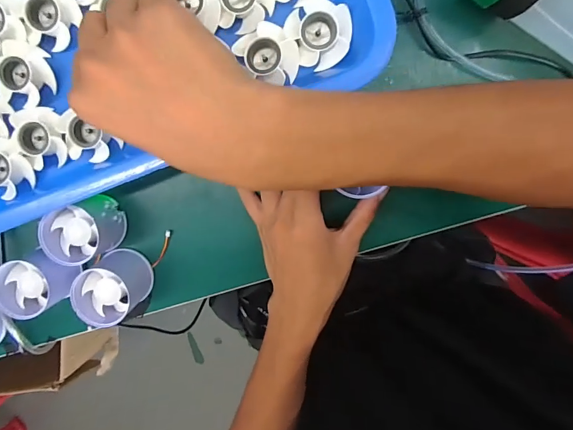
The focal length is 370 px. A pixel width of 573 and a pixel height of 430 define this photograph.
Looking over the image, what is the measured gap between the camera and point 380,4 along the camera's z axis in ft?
0.733

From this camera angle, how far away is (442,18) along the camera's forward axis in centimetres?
32.5

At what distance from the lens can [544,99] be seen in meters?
0.184

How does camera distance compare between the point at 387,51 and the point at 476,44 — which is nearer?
the point at 387,51

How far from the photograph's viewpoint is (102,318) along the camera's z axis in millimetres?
319

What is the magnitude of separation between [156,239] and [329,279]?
0.553 ft

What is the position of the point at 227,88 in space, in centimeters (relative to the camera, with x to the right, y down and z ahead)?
(-2.7, -5.8, 16.5)

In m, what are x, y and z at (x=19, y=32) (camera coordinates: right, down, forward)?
(-0.187, -0.127, 0.237)

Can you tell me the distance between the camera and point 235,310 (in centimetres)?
51.9

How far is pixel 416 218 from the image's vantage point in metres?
0.364

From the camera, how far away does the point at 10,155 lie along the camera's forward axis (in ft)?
0.813

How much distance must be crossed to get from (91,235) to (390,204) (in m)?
0.272

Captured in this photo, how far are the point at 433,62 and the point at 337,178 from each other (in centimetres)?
20.3

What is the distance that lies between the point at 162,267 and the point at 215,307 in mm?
189

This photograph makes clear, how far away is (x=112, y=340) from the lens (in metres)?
0.882

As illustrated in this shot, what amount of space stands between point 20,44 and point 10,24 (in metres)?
0.015

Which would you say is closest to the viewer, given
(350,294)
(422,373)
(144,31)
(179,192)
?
(144,31)

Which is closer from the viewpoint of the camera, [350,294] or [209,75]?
[209,75]

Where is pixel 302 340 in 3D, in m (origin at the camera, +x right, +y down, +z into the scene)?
(0.012, 0.107, 0.329)

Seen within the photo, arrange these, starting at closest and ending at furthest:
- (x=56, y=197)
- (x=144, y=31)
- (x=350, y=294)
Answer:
(x=144, y=31), (x=56, y=197), (x=350, y=294)

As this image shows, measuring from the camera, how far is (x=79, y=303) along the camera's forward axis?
1.013 ft

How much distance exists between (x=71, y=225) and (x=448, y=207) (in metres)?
0.338

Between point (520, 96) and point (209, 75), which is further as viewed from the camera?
point (520, 96)
